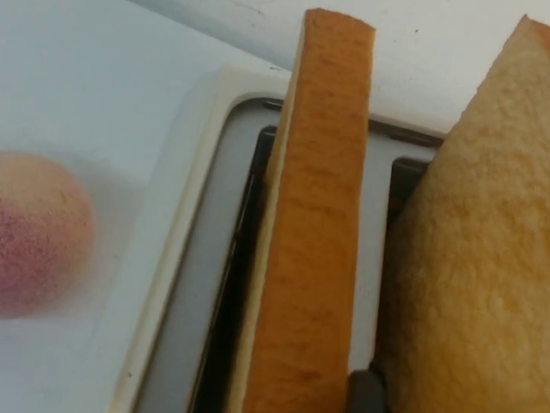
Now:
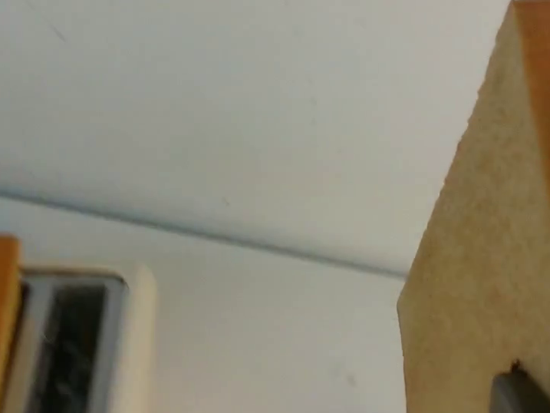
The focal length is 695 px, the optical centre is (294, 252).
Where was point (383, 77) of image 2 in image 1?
out of view
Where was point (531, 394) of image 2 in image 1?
on the gripper
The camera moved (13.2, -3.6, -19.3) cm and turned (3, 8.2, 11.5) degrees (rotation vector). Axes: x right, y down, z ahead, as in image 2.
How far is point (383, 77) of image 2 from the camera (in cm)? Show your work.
Same point in image 1: out of view, so can't triangulate
Estimated depth ≈ 50.7 cm
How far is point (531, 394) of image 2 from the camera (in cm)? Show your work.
Same point in image 1: it moves with the camera, so can't triangulate
Estimated depth ≈ 9.9 cm
